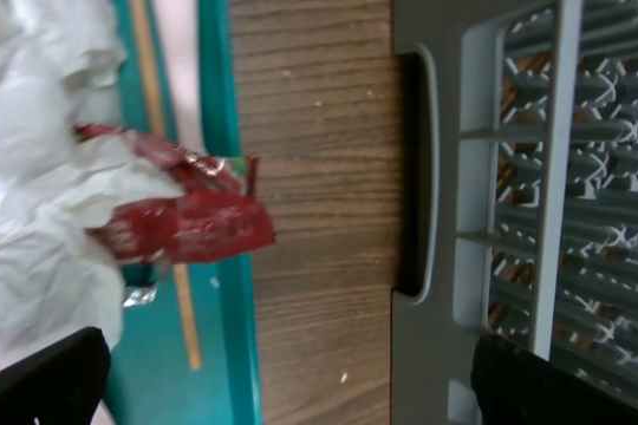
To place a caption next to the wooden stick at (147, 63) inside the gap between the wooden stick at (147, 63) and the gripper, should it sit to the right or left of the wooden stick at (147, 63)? right
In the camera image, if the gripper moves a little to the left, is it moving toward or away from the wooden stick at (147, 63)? toward
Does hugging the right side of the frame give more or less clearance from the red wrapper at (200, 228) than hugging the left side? more
